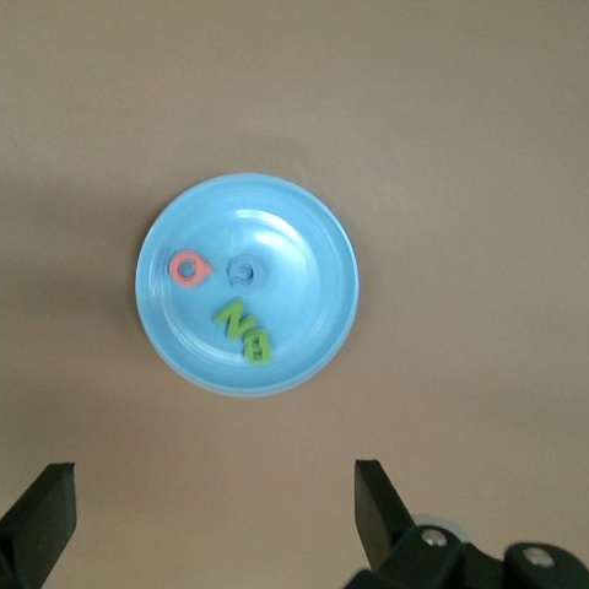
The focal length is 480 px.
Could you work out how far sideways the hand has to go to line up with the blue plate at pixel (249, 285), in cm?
right: 1.7
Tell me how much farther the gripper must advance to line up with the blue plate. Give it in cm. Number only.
28.0
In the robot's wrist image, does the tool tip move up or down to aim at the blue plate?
up
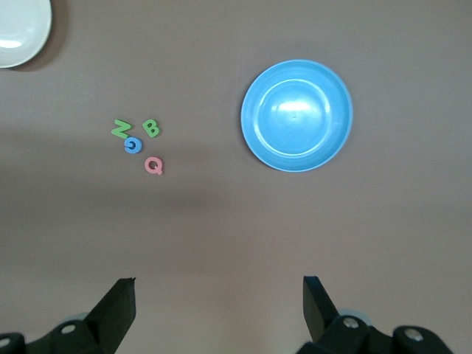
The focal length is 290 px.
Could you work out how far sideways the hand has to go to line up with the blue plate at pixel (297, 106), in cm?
right: 12.4
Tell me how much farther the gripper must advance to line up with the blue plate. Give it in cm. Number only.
37.7
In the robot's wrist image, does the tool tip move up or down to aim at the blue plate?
up
